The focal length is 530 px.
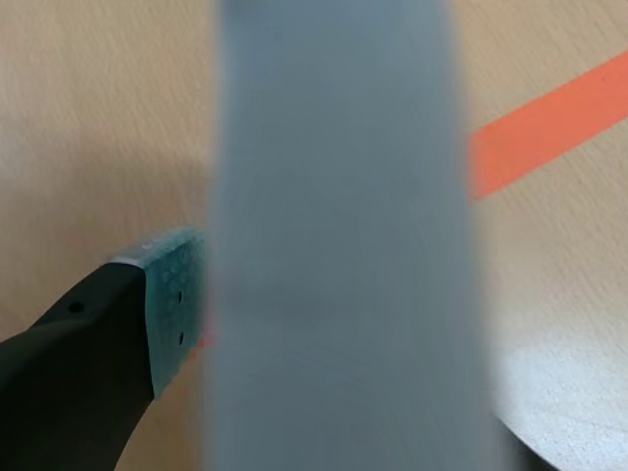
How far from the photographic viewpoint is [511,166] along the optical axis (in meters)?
0.168

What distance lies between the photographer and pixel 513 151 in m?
0.170

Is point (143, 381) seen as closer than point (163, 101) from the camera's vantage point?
Yes

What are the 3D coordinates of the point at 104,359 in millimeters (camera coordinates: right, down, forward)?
(-33, 20, 82)

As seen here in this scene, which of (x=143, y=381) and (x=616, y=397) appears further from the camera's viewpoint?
(x=616, y=397)

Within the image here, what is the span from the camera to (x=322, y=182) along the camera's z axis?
136mm

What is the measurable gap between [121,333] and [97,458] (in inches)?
0.80

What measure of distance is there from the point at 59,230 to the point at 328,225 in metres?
0.083

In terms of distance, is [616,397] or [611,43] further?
[611,43]

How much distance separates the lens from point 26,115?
165 millimetres

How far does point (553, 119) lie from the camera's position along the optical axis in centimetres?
17.4

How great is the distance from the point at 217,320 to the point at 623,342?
117 mm

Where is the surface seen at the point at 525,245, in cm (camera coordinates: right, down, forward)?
(6.4, 0.3, 16.1)

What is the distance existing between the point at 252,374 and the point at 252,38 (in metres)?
0.094

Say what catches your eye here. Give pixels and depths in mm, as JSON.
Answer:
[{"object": "card", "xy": [335, 186], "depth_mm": 135}]

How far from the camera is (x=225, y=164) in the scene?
0.466 ft

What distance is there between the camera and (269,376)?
121mm

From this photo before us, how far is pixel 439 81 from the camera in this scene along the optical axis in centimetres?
15.5
